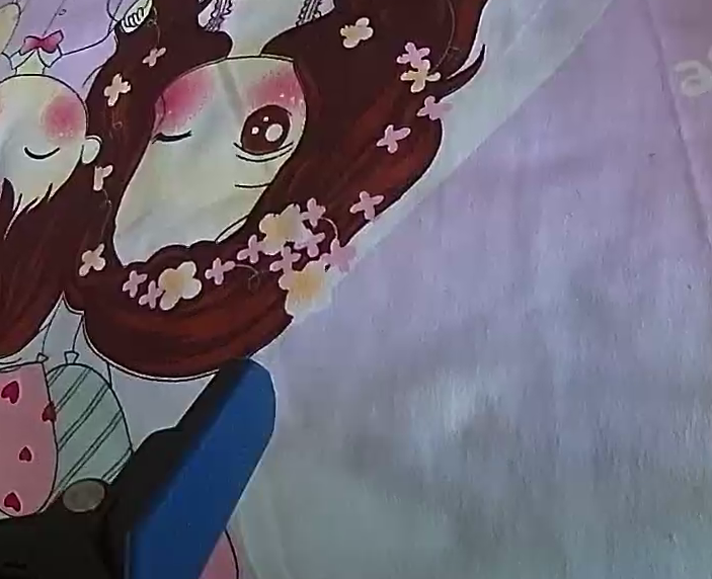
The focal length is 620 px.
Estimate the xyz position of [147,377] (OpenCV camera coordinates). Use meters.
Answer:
(-0.072, 0.031, 0.205)

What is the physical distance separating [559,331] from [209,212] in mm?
126

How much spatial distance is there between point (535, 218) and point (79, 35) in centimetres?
22.4

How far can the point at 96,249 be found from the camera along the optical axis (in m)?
0.228

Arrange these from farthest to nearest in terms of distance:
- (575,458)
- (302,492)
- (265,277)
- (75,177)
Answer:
(75,177) → (265,277) → (302,492) → (575,458)

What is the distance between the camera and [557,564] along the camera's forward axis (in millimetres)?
152

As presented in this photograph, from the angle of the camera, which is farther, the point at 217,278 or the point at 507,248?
the point at 217,278

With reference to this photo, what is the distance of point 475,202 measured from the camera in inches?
7.36

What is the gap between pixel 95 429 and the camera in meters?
0.206

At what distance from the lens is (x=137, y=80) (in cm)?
24.7

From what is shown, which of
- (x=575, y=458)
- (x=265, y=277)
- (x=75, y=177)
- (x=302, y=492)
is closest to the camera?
(x=575, y=458)

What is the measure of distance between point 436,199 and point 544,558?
11.2cm

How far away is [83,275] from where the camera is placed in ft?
0.743

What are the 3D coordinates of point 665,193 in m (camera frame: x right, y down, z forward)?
(0.092, -0.028, 0.168)

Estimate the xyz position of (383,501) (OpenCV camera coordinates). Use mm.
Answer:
(5, 60, 171)

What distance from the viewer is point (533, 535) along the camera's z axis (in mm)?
156

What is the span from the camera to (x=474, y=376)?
0.567 feet

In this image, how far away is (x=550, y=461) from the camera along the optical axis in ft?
0.524

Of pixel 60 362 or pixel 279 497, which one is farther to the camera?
pixel 60 362

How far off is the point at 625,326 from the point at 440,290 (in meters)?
0.055

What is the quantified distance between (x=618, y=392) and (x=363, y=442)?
73mm

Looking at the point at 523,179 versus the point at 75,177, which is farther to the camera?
the point at 75,177

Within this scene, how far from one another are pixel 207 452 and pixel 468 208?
0.395 ft
